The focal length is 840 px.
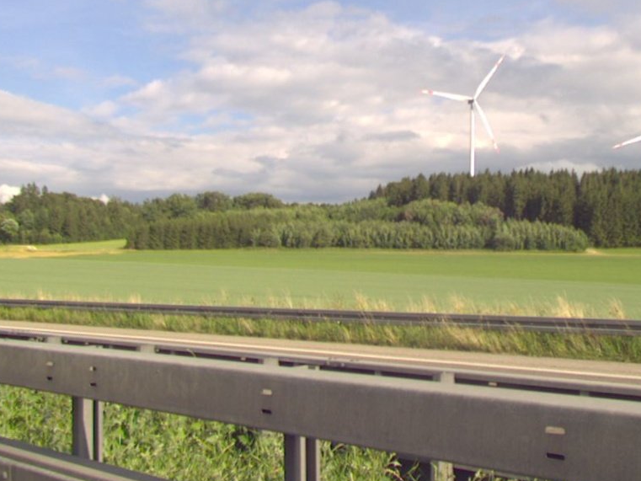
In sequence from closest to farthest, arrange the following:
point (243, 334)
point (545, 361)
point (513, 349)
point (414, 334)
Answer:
point (545, 361) → point (513, 349) → point (414, 334) → point (243, 334)

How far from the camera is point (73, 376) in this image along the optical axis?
14143 millimetres

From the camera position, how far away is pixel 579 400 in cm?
1050

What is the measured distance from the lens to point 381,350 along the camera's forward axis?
1813cm

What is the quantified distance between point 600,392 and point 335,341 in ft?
32.1

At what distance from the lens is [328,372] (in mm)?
13930

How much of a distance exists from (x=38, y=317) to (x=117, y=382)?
18.3 m

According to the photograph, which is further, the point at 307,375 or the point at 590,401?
the point at 307,375

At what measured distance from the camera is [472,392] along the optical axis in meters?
11.5

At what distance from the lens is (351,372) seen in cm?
1374

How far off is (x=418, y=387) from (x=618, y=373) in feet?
11.4

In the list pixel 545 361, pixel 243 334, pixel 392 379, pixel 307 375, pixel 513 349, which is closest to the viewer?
pixel 392 379

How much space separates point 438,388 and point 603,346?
5572 mm

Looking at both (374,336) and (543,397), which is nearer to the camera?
(543,397)

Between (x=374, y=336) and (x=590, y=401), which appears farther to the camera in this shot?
(x=374, y=336)

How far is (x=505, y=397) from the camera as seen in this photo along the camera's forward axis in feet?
35.7

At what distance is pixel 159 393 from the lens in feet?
39.2

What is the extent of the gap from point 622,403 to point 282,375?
561 centimetres

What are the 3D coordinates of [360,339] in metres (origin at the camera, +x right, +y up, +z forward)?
(0.97, -2.29, 19.98)

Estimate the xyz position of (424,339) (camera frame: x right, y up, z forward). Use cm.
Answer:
(236, -216, 1887)

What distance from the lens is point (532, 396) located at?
1102 centimetres

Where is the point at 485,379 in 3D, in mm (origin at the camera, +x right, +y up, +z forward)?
(2520, -2055, 12656)

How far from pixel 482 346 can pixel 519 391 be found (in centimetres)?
611
